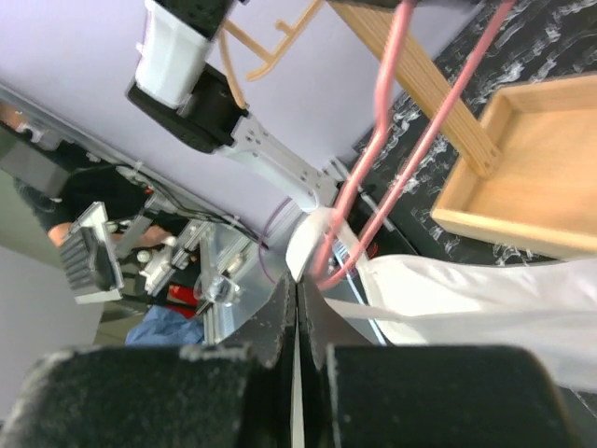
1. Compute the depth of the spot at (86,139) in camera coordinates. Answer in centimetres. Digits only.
75.8
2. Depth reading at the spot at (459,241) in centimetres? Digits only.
55.5
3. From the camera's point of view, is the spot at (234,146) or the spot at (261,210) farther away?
spot at (261,210)
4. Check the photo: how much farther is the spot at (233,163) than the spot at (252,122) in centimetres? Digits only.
38.2
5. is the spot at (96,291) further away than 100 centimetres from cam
no
